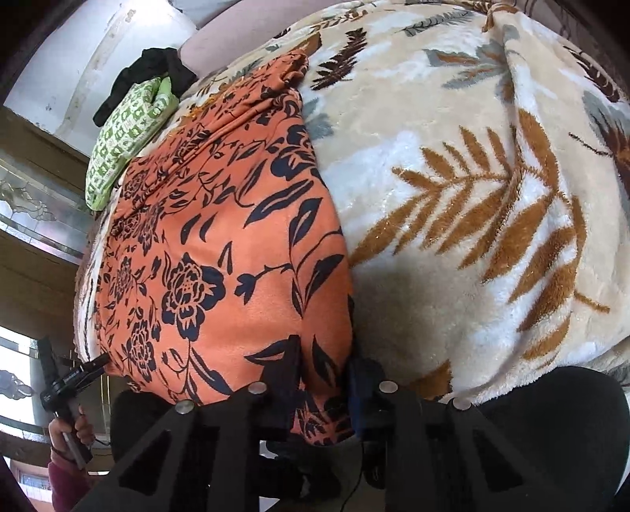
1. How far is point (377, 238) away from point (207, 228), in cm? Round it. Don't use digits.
twelve centimetres
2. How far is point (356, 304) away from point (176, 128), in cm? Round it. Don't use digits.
fifty-two centimetres
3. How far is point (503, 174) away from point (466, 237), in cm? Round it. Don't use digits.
five centimetres
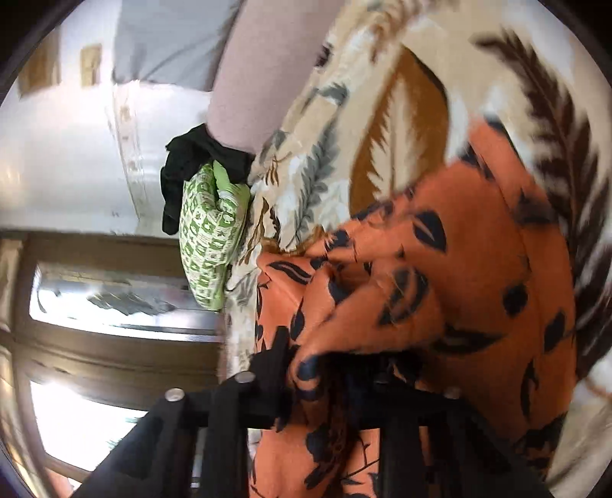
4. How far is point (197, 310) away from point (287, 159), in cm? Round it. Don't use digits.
one hundred twelve centimetres
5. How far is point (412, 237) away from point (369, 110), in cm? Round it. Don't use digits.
sixteen centimetres
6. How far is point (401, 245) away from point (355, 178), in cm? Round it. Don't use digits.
thirteen centimetres
